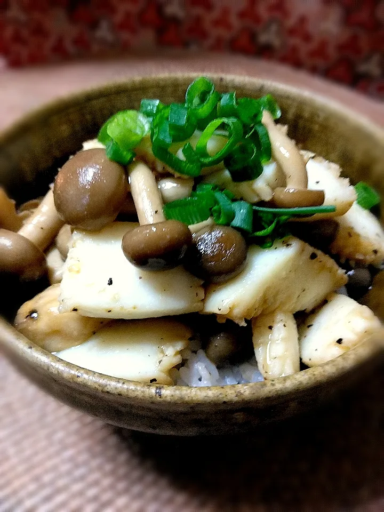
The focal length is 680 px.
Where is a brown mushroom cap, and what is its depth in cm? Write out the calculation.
Pixel: (89, 190)
Opposite edges: (79, 227), (101, 149)
Size in the image = sqrt((101 - 79)**2 + (227 - 149)**2) = 81 px
Real size ~ 2.3 cm
Depth = focal length * real size / size in the image = 680 * 2.3 / 81 = 19.3 cm
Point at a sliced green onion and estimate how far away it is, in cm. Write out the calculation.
Pixel: (297, 210)
Opposite edges: (253, 209), (335, 210)
Size in the image = sqrt((335 - 253)**2 + (210 - 209)**2) = 82 px
Real size ~ 2.3 cm
Depth = focal length * real size / size in the image = 680 * 2.3 / 82 = 19.1 cm
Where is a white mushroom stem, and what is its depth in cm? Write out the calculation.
Pixel: (286, 154)
Opposite edges: (264, 110), (303, 188)
Size in the image = sqrt((303 - 264)**2 + (188 - 110)**2) = 87 px
Real size ~ 2.7 cm
Depth = focal length * real size / size in the image = 680 * 2.7 / 87 = 21.1 cm
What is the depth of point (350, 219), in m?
0.216
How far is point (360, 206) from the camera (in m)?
0.226
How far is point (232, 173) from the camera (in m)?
0.197
